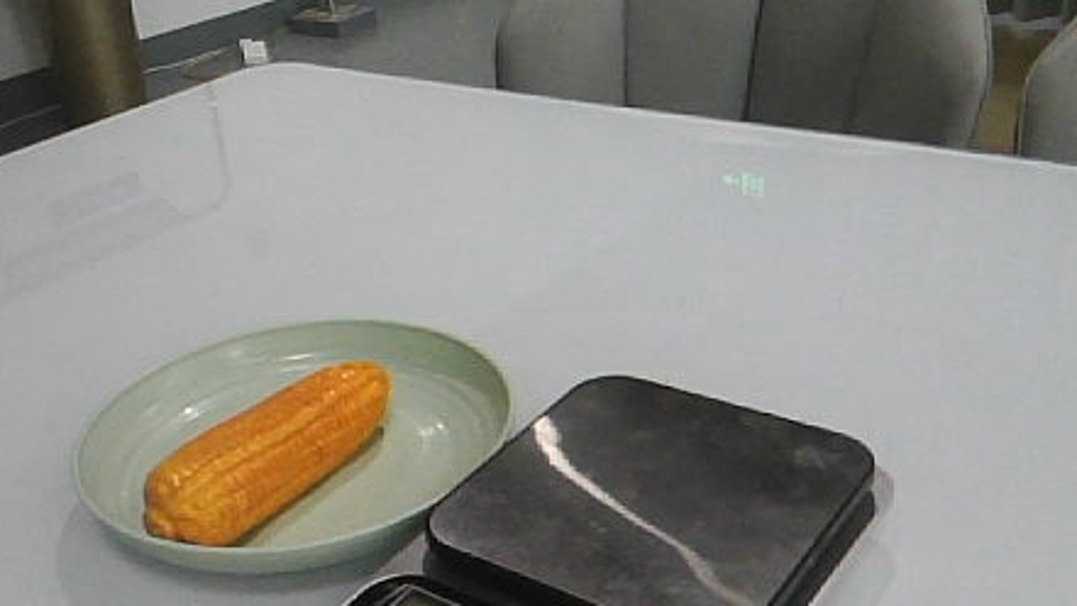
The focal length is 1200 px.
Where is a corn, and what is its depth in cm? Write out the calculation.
Pixel: (267, 453)
Edge pixels: (241, 413), (299, 498)
Span in pixels = sqrt((299 - 241)^2 + (498 - 413)^2) = 103 px
Real span: about 4.4 cm
Distance from the camera = focal length * real span / span in pixels = 1200 * 4.4 / 103 = 51.3 cm
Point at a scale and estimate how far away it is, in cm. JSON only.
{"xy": [658, 497], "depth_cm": 45.9}
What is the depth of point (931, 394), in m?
0.58
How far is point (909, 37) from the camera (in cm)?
107.3
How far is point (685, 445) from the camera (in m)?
0.49
